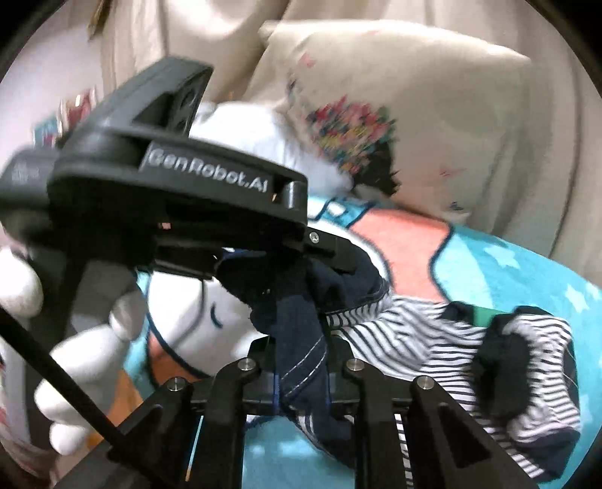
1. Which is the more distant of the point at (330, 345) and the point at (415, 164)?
the point at (415, 164)
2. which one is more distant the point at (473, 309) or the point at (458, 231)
the point at (458, 231)
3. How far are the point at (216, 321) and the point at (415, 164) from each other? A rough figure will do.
about 30 cm
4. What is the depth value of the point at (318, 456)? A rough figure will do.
about 11 cm
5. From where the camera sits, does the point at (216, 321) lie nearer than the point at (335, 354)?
no
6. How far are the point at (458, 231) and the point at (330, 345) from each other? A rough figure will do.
about 29 cm
